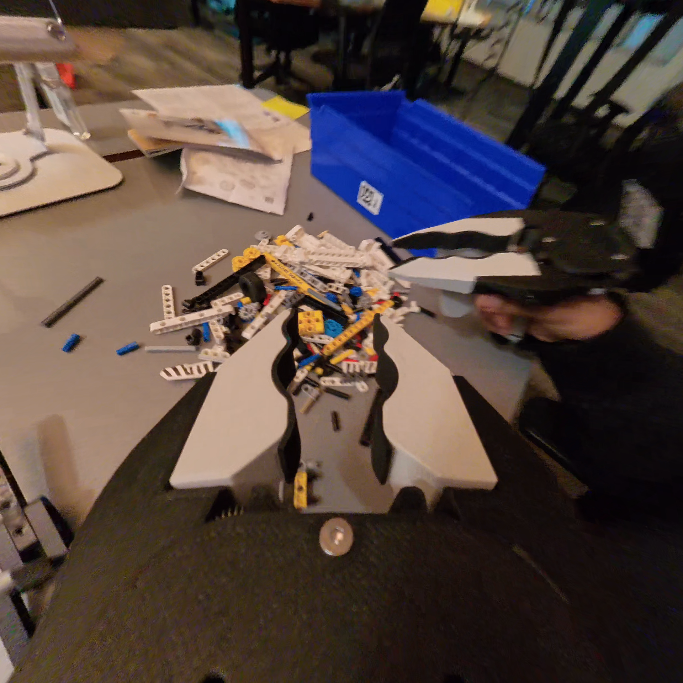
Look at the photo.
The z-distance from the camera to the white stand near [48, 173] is 0.34 meters.
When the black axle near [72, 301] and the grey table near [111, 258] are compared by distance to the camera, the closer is the black axle.
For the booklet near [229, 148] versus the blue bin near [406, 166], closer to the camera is the blue bin.
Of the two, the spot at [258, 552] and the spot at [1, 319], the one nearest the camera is the spot at [258, 552].
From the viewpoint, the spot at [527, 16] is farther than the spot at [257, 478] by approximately 3.77 meters.
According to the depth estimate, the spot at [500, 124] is 3.37 meters from the camera.
